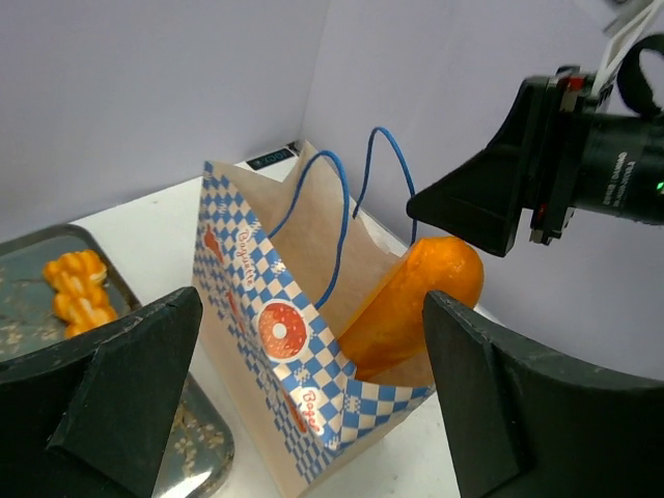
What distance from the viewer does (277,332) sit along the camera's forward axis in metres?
0.331

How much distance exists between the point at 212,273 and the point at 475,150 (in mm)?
465

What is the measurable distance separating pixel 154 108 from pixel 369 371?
0.526 metres

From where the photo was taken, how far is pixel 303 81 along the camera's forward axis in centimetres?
80.9

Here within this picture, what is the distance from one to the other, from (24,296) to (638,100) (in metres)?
0.667

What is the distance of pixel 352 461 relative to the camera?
502 mm

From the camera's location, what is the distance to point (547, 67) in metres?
0.539

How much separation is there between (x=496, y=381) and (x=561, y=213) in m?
0.185

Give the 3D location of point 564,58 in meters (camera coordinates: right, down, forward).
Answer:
(0.312, -0.252, 0.521)

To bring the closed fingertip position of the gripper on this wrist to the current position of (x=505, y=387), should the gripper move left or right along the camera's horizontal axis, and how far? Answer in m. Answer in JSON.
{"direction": "right", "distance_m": 0.042}

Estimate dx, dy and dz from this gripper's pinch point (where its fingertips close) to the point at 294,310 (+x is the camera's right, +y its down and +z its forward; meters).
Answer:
(-0.019, 0.030, 0.179)

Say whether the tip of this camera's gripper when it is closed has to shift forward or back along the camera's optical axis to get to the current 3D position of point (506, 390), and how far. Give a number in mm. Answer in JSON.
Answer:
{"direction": "back", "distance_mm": 68}

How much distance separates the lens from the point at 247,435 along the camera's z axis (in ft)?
1.625

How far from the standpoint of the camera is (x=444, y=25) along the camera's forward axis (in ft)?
1.983

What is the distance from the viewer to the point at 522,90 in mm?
206

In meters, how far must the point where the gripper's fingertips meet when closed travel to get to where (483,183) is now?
0.153

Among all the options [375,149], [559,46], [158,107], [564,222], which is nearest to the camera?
[564,222]

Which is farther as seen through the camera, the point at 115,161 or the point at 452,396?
the point at 115,161

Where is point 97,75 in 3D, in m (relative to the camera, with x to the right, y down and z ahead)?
(-0.297, -0.232, 0.527)

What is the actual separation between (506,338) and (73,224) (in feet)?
2.229

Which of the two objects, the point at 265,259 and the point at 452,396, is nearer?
the point at 452,396

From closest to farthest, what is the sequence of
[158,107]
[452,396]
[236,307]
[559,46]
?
[452,396]
[236,307]
[559,46]
[158,107]

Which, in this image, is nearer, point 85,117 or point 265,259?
point 265,259

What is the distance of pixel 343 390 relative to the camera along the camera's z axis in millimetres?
306

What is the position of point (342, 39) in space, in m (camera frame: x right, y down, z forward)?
(0.034, -0.387, 0.736)

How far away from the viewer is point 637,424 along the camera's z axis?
0.161ft

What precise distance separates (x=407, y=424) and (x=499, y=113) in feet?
1.539
